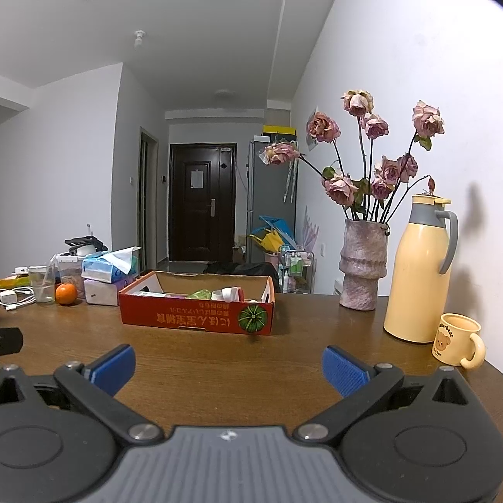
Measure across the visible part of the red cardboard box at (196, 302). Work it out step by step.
True size ~ 33.3 cm
Edge pixels: (118, 298), (275, 306)
Apparent size = sqrt((275 - 118)**2 + (306 - 298)**2) = 157 px
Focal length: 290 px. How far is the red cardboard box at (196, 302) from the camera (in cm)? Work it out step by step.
Depth = focal length * true size / apparent size = 290 * 33.3 / 157 = 61.5 cm
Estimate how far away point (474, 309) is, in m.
0.520
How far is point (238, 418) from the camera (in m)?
0.336
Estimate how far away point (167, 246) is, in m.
5.134
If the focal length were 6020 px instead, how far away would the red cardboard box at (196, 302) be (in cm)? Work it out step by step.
Depth = focal length * true size / apparent size = 6020 * 33.3 / 157 = 1276.9 cm
